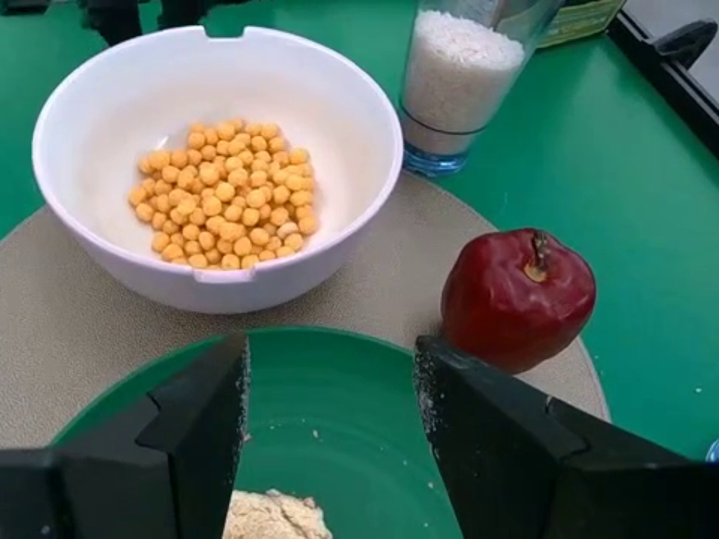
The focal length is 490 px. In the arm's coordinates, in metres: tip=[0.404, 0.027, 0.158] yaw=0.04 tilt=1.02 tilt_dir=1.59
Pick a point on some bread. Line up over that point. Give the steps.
Bread: at (276, 515)
Going straight down, the gripper lands at: (304, 495)
Offset right in the picture ≈ -0.012 m
Offset up in the picture ≈ -0.009 m
Picture right, in the arm's axes = (cos(yaw), sin(yaw)) = (cos(0.04), sin(0.04)) = (0.999, 0.040)
Picture up, in the arm's axes = (-sin(yaw), cos(yaw)) = (-0.040, 0.999)
Move = offset right × picture right + offset up × picture up = -0.012 × (0.999, 0.040) + (-0.009) × (-0.040, 0.999) = (-0.012, -0.009) m
Goal = tip + move = (0.404, 0.027) + (-0.012, -0.009) = (0.392, 0.018) m
Distance to move = √((-0.012)² + (-0.009)²) = 0.015 m
Already lined up (within 0.02 m)? 0.015 < 0.02, so yes
